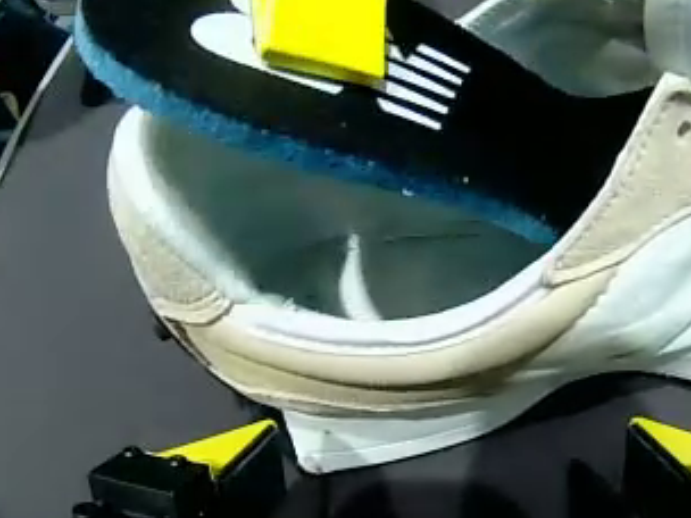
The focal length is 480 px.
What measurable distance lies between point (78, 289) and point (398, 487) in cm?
19.9

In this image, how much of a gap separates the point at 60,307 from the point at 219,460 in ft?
0.661

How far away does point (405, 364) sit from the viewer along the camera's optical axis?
3.68 inches

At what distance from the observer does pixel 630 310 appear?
3.46 inches

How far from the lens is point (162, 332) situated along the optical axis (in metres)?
0.209

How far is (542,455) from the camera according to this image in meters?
0.143

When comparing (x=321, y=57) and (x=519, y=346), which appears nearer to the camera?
(x=321, y=57)

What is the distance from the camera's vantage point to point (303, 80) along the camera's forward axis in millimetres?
66

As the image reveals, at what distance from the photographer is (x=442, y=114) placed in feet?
0.259

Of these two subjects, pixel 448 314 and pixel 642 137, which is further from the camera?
pixel 448 314

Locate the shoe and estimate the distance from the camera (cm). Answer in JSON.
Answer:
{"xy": [626, 305], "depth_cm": 8.7}

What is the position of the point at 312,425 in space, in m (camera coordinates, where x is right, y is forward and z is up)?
(-0.012, 0.148, -0.053)

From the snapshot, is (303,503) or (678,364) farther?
(303,503)

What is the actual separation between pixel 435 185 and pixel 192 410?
15.9 centimetres

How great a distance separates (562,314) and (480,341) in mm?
17

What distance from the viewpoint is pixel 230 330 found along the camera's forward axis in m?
0.096

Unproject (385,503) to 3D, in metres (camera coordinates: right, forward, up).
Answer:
(0.010, 0.150, -0.083)

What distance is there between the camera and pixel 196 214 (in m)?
0.089
